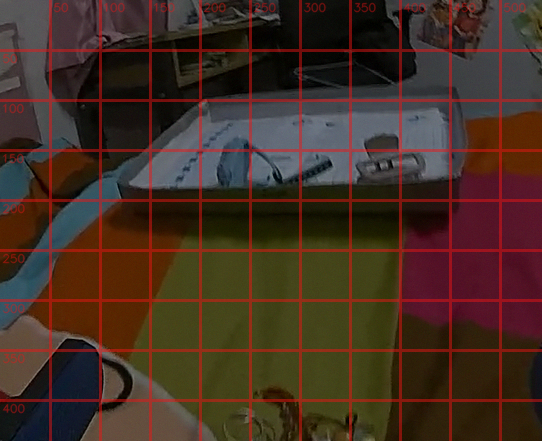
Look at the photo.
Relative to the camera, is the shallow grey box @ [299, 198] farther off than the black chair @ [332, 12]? No
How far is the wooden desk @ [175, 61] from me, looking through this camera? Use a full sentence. The wooden desk @ [175, 61] appears at a camera distance of 53.1 inches.
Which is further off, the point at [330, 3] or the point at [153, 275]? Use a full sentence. Of the point at [330, 3] and the point at [153, 275], the more remote from the camera is the point at [330, 3].
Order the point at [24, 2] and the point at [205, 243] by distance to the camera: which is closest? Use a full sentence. Weighing the point at [24, 2] against the point at [205, 243] for camera distance, the nearer is the point at [205, 243].
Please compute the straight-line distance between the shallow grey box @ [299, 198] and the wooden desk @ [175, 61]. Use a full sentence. Taking depth into account, the shallow grey box @ [299, 198] and the wooden desk @ [175, 61] are 40.6 inches apart.
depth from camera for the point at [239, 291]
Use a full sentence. The z-distance from the camera to the point at [239, 291] is 17.4 inches.
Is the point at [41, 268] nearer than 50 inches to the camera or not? Yes
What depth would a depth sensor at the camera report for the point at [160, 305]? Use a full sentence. The distance between the lens and the point at [160, 305] is 17.1 inches.
